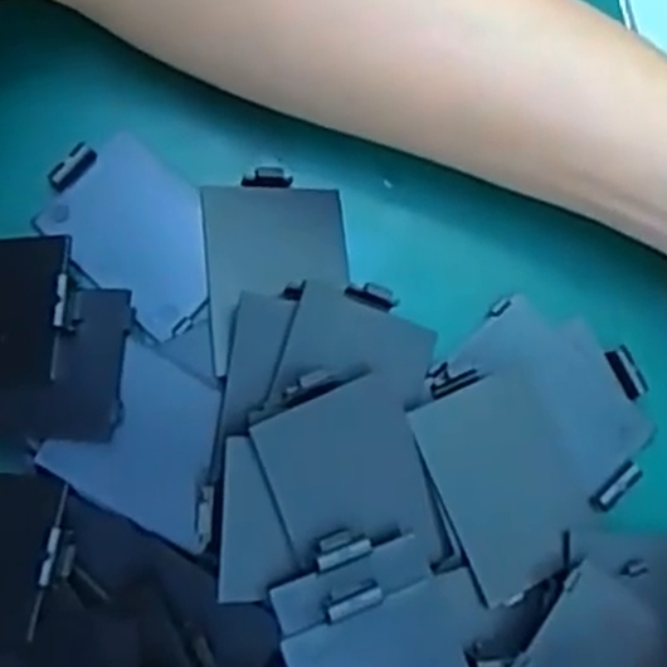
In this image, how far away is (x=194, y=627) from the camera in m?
0.286

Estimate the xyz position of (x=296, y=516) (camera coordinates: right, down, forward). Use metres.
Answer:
(-0.011, 0.051, 0.282)

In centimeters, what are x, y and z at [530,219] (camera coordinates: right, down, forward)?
(6.2, -3.6, 31.7)

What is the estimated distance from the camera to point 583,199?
29.3 cm

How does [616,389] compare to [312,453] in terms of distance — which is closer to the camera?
[312,453]

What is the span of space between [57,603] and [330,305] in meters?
0.118

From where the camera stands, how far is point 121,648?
0.915ft

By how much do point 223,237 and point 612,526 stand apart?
14.6 cm

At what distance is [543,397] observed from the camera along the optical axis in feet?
1.038

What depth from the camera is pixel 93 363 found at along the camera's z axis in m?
0.293

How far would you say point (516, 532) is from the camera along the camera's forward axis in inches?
11.99

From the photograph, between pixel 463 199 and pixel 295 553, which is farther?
pixel 463 199

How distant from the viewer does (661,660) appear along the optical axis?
302 mm

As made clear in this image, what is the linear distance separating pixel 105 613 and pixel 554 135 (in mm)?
184

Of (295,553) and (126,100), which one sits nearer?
(295,553)

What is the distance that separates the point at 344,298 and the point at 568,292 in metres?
0.074

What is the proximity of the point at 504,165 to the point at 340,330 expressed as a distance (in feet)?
0.225

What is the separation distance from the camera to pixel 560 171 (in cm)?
28.6

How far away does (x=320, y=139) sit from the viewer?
31.6 cm

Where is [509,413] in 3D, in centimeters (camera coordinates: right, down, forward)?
(5.5, 2.5, 31.5)

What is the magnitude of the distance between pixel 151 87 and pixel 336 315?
0.099 m
